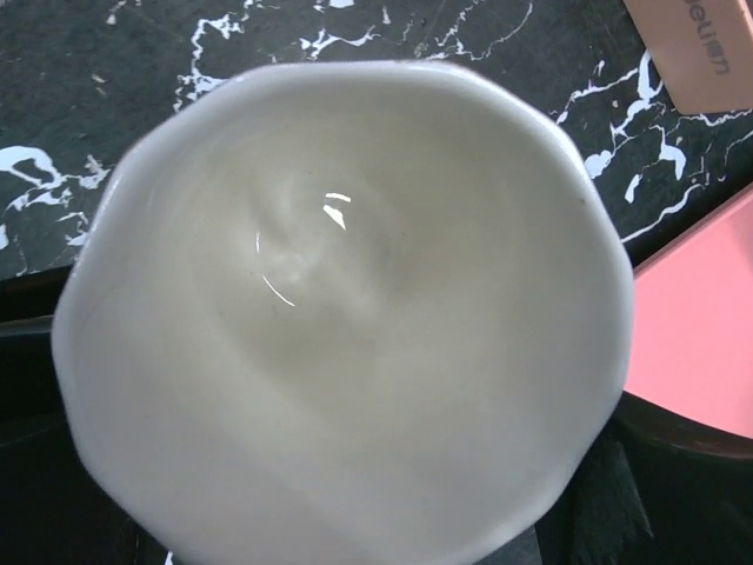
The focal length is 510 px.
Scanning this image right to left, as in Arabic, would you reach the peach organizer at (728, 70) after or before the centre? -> before
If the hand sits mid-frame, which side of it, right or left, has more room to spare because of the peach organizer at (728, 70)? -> left
